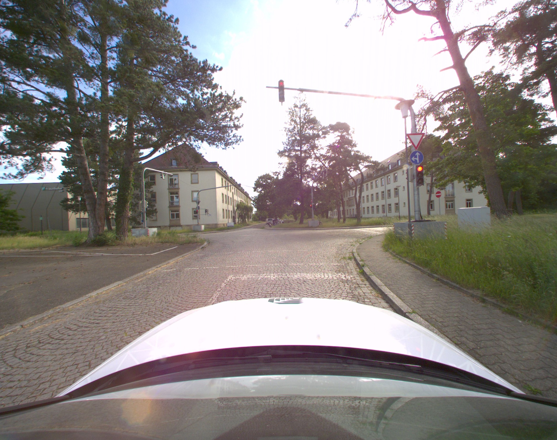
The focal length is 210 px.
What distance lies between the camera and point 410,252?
6.51 meters

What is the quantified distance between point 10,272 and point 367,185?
67809 mm

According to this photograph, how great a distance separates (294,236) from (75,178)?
1402 inches

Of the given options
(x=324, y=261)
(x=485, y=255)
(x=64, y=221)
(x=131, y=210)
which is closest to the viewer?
(x=485, y=255)

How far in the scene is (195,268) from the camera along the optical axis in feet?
22.7

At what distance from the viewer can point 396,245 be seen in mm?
7928

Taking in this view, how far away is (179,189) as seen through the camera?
41171mm

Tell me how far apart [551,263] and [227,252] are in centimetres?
951

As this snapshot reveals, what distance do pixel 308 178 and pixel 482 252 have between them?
118ft

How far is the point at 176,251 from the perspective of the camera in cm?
1088

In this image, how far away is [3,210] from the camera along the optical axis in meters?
28.6

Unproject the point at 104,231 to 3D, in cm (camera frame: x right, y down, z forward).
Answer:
(-1191, 86, 1398)

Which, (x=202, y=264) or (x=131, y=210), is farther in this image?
(x=131, y=210)

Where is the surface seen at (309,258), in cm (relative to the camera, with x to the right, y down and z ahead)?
(102, 149, 783)

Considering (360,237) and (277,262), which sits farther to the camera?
(360,237)

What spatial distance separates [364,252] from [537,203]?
96.9 meters

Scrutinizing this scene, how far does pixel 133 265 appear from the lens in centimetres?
784

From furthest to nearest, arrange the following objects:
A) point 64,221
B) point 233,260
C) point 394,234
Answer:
1. point 64,221
2. point 394,234
3. point 233,260

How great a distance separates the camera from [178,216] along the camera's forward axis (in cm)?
4546

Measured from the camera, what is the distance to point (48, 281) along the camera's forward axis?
18.6 feet

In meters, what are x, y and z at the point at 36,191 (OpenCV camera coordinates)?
(-47.42, -5.13, 40.17)

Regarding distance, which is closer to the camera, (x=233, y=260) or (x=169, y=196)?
(x=233, y=260)

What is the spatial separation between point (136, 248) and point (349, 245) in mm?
12047
